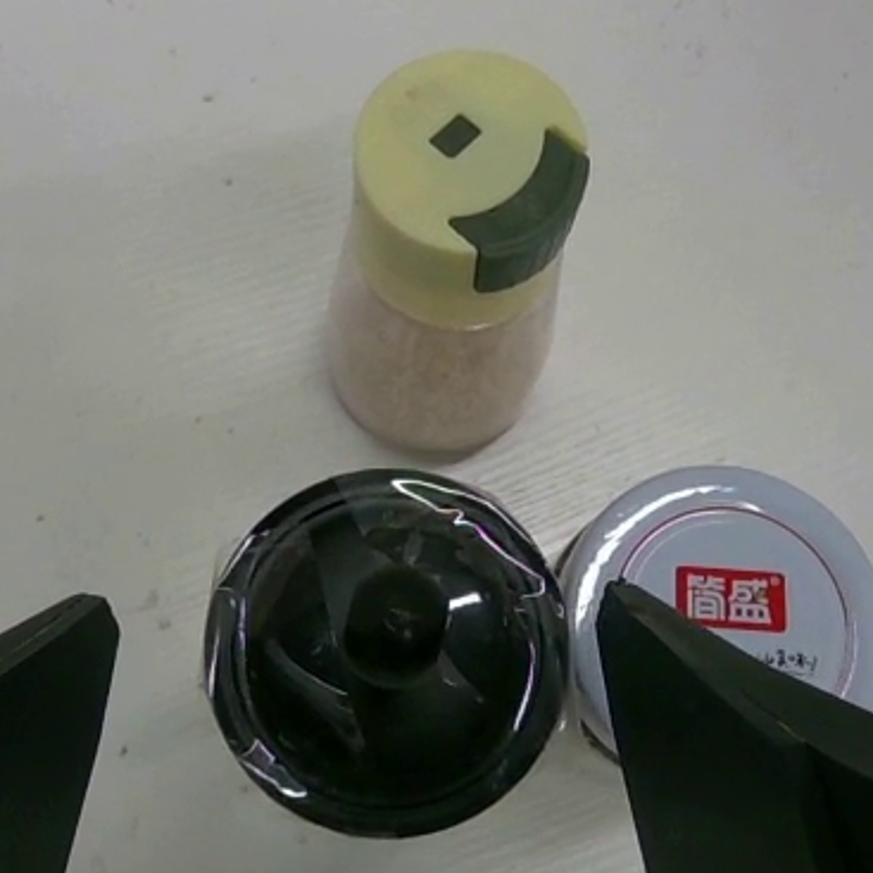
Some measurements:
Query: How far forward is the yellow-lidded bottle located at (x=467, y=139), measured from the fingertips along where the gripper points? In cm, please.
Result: Around 8.9 cm forward.
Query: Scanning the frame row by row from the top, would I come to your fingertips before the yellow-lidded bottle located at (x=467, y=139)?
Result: No.
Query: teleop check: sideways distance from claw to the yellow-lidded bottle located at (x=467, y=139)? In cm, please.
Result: 2.2 cm to the right, more or less.
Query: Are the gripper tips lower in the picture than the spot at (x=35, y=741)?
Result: No.
